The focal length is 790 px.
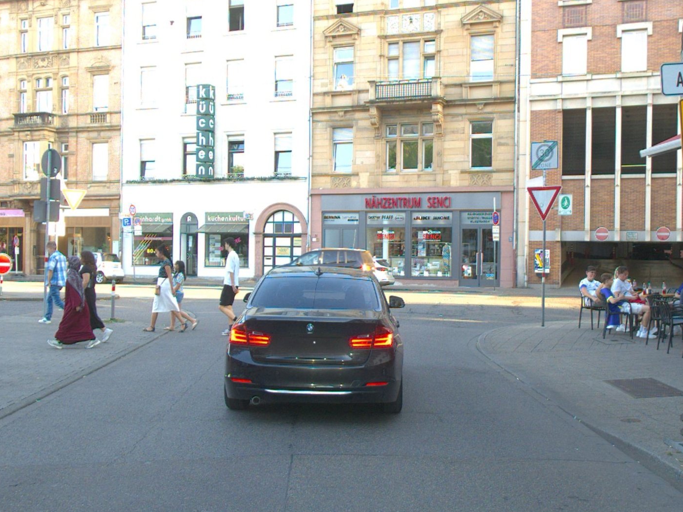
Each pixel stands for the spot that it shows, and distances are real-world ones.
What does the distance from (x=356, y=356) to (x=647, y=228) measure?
30950mm

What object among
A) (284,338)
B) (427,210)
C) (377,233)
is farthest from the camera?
(377,233)

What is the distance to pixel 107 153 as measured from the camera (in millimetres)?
46300

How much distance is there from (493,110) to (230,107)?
14.4 meters

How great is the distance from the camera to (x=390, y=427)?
7.19 m

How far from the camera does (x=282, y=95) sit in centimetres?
4200

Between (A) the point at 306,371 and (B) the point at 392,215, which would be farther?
(B) the point at 392,215

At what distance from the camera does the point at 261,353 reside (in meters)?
7.17

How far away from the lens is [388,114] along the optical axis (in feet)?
130

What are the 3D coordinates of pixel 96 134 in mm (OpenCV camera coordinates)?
(-14222, -6728, 46479)

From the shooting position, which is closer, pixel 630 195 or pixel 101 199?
pixel 630 195

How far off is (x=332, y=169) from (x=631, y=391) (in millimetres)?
32333

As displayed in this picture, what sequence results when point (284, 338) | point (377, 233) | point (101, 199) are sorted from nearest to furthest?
point (284, 338) < point (377, 233) < point (101, 199)

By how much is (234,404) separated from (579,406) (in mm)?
3822

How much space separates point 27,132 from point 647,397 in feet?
146

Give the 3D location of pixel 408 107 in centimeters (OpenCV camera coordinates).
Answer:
(329, -702, 3899)

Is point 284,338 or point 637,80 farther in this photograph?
point 637,80

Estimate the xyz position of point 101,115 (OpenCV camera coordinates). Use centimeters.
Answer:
(-1382, -774, 4612)

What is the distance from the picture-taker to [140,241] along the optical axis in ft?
151

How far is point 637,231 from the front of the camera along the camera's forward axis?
115 feet

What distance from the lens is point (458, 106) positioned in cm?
3832

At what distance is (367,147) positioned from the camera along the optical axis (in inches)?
1578

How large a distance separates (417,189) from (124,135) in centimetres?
1777
